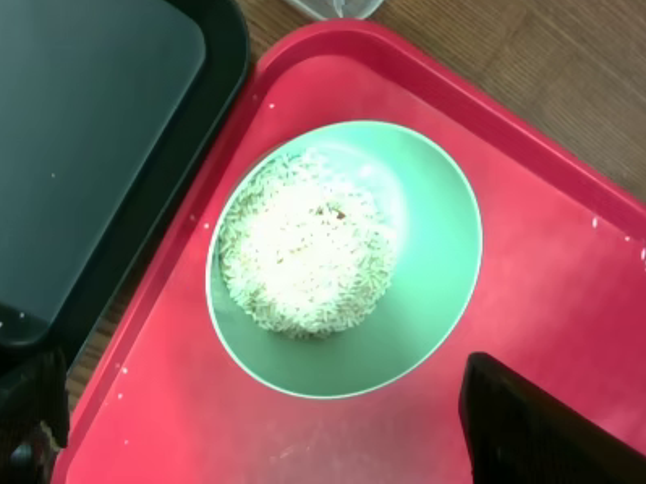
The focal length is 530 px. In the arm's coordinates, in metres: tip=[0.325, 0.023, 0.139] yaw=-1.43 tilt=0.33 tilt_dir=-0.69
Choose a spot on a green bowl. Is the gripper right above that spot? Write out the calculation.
Green bowl: at (340, 365)
Spot straight below the gripper: (187, 199)
Gap right in the picture ~ 0.066 m
Gap up in the picture ~ -0.079 m
Picture right, in the arm's axes = (cos(yaw), sin(yaw)) = (cos(-1.43), sin(-1.43)) = (0.140, -0.990)
Picture up, in the arm's axes = (-sin(yaw), cos(yaw)) = (0.990, 0.140)
Move = gap right * picture right + gap up * picture up = 0.066 * (0.140, -0.990) + (-0.079) * (0.990, 0.140) = (-0.069, -0.076) m
Target = tip + move = (0.325, 0.023) + (-0.069, -0.076) = (0.256, -0.053) m
Length of the move = sqrt((-0.069)**2 + (-0.076)**2) = 0.103 m
Lined up (within 0.02 m)? 0.103 >= 0.02, so no
